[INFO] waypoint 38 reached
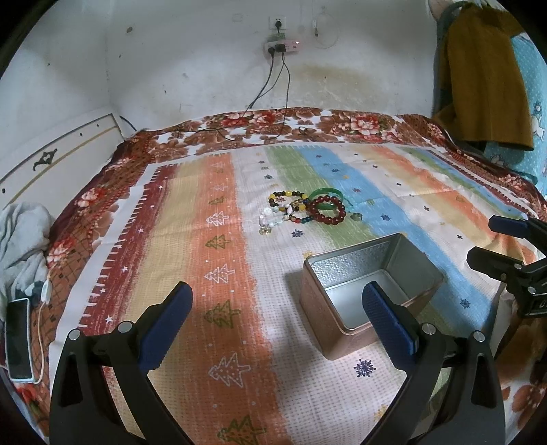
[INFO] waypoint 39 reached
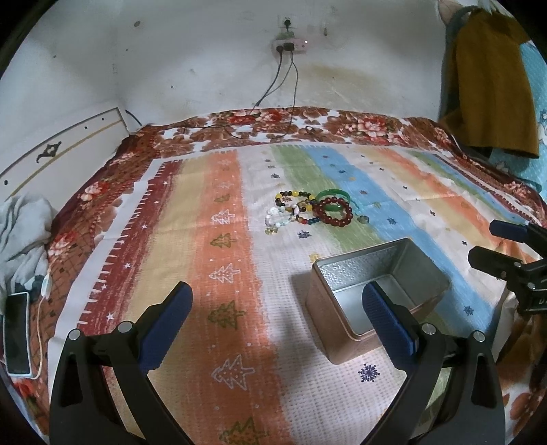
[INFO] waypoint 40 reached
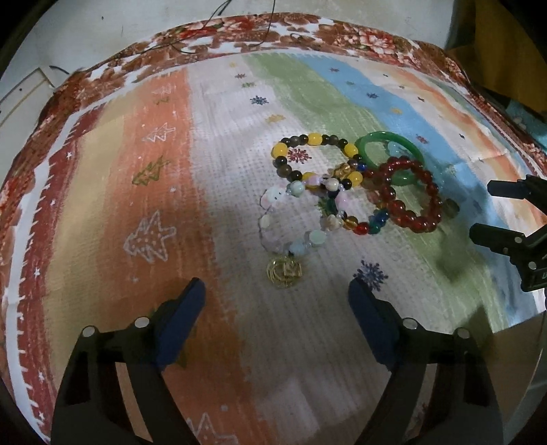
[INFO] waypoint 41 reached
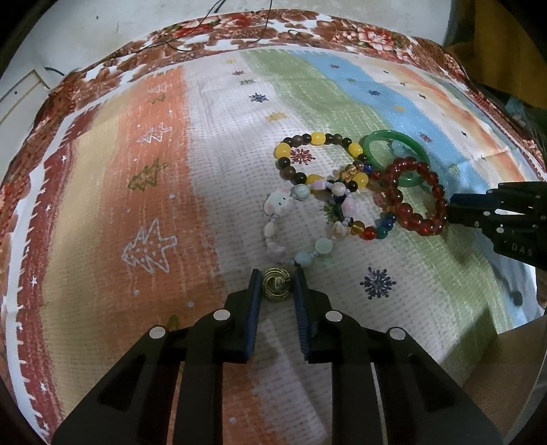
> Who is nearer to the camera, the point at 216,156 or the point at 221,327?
That's the point at 221,327.
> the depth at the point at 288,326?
I'd say 4.1 inches.
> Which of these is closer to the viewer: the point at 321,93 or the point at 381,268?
The point at 381,268 is closer.
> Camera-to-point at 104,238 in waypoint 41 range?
About 4.8 inches.
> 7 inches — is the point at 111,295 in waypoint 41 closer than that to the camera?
yes
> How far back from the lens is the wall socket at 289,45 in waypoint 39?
Depth: 29.3 inches.
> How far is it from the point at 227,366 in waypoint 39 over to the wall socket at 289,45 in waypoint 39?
About 46.4 inches, straight-line.
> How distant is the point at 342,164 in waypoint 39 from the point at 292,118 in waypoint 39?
About 20.6 inches apart.
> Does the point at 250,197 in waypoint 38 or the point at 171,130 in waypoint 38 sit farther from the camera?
The point at 171,130 in waypoint 38 is further away.
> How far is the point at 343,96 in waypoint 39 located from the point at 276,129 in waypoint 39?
Looks like 20.2 inches.
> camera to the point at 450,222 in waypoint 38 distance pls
About 14.4 inches from the camera.
